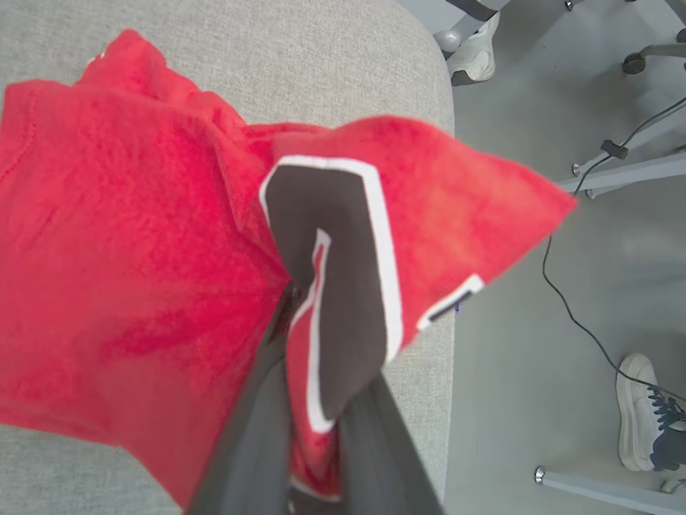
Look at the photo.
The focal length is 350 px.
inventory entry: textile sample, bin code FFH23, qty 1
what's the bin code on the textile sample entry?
FFH23
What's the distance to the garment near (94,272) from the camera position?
Approx. 13.1 cm
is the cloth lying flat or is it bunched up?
it's bunched up where the gripper is pinching it.
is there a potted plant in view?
no, there isn't
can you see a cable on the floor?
yes, a thin dark cable runs across the floor on the right.
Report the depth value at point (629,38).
Approx. 158.8 cm
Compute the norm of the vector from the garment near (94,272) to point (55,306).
Approx. 2.2 cm
